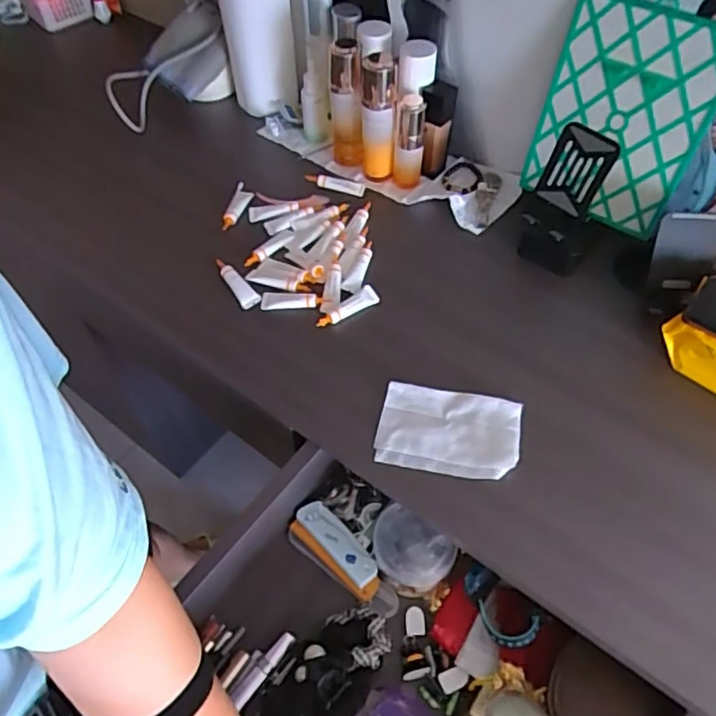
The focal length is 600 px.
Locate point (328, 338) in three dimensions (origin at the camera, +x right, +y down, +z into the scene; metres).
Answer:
(-0.034, -0.022, 0.680)

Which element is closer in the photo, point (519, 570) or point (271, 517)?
point (519, 570)

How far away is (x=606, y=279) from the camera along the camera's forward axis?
73.5 centimetres

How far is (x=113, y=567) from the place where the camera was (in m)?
0.348

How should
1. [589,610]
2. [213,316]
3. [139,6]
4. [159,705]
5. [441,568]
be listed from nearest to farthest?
[159,705] → [589,610] → [441,568] → [213,316] → [139,6]

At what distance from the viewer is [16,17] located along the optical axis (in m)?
1.137

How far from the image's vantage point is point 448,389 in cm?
63.1

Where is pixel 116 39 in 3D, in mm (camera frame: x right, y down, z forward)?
(-456, -600, 1132)

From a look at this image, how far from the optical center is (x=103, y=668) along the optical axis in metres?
0.363

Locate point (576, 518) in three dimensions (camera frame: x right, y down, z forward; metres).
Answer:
(0.201, 0.147, 0.555)

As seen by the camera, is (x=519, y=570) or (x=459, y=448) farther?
(x=459, y=448)

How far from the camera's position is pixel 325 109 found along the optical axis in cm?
89.7

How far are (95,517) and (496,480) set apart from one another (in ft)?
1.221

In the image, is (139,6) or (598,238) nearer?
(598,238)

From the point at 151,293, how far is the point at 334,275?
0.745ft

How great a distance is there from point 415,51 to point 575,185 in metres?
0.257

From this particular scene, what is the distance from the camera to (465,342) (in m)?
0.677

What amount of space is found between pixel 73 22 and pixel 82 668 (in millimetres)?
1190

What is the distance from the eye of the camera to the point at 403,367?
2.129ft

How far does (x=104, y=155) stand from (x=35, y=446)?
812mm

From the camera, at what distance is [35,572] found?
0.288 metres

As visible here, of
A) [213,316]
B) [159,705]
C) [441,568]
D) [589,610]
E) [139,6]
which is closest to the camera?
[159,705]

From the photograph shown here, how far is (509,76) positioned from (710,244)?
33.9cm
